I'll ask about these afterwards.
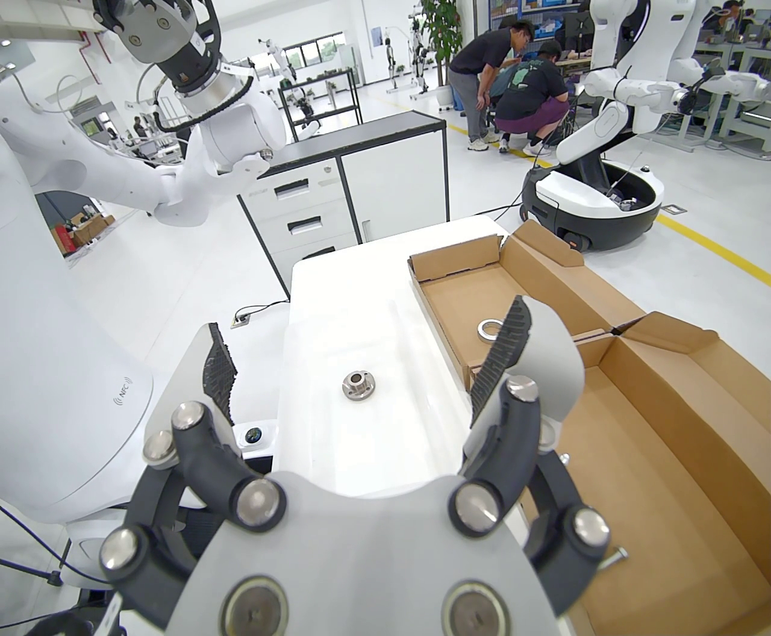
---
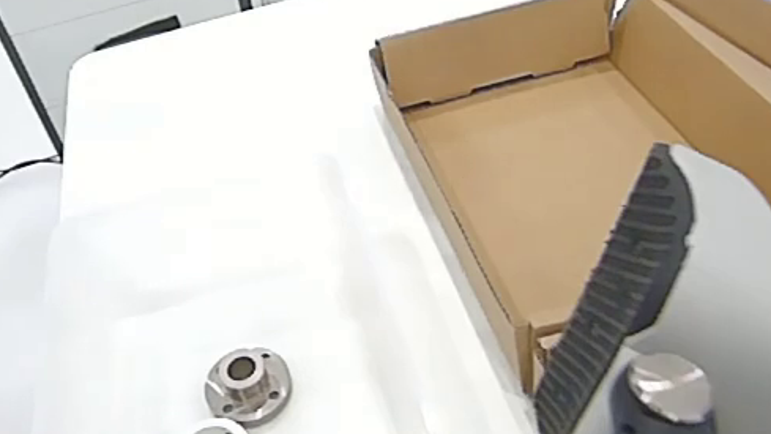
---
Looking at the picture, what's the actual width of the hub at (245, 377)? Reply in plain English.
Looks like 0.051 m.
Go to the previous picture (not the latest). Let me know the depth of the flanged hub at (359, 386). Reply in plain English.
Approximately 0.469 m.
